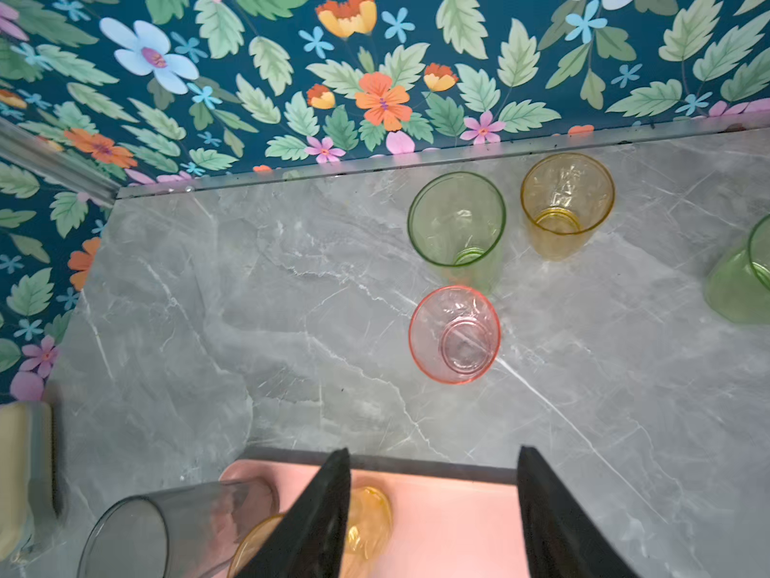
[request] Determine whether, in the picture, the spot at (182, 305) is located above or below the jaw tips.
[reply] Above
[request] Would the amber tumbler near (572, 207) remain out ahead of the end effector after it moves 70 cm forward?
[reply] No
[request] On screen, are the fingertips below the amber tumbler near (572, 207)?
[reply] Yes
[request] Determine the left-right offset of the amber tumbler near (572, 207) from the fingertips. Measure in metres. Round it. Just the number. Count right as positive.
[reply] +0.17
